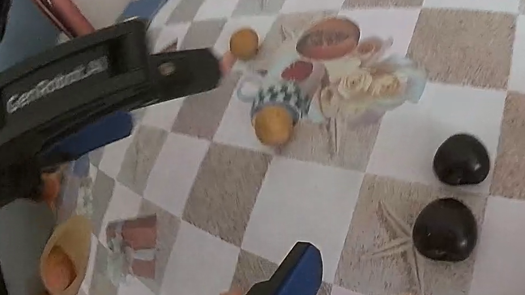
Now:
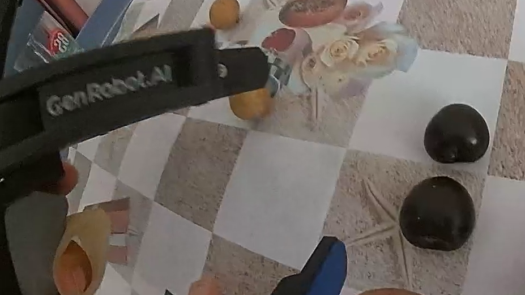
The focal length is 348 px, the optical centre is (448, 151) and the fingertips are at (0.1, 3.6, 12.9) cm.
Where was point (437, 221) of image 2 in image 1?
[445, 236]
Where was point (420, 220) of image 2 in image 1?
[430, 235]
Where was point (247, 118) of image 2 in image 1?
[271, 144]
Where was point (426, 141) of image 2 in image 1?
[434, 167]
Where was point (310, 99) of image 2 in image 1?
[329, 128]
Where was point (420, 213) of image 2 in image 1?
[430, 229]
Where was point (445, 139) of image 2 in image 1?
[452, 165]
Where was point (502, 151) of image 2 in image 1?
[502, 174]
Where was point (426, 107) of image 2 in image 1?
[434, 136]
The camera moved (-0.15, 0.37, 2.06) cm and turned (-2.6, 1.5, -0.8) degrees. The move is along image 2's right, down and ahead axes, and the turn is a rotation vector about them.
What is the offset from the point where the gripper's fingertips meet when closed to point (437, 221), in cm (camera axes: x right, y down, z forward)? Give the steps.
In image 1: (445, 236)
Lens distortion: small
Without the rotation = (445, 236) rotated by (2.6, -1.5, 0.8) degrees = (435, 219)
Shift in x = 435 − 437 = -2 px, too small to triangulate
Estimated depth ≈ 12.2 cm
Right of the camera = (x − centre x) × depth / focal length = (437 − 448) × 12.2 / 348 = -0.4 cm
Down from the camera = (y − centre y) × depth / focal length = (221 − 151) × 12.2 / 348 = 2.5 cm
From the fingertips = (right, down, depth) − fingertips = (-0.4, 2.5, 12.2) − (0.1, 3.6, 12.9) = (-0.5, -1.1, -0.7) cm
Between the fingers? maybe
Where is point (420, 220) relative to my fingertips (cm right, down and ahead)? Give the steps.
In image 1: (430, 235)
Lens distortion: small
Without the rotation = (430, 235) rotated by (2.6, -1.5, 0.8) degrees = (420, 218)
Shift in y = 218 − 220 = -2 px, too small to triangulate
Estimated depth ≈ 12.3 cm
Right of the camera = (x − centre x) × depth / focal length = (420 − 448) × 12.3 / 348 = -1.0 cm
Down from the camera = (y − centre y) × depth / focal length = (220 − 151) × 12.3 / 348 = 2.4 cm
From the fingertips = (right, down, depth) − fingertips = (-1.0, 2.4, 12.3) − (0.1, 3.6, 12.9) = (-1.1, -1.2, -0.6) cm
Between the fingers? maybe
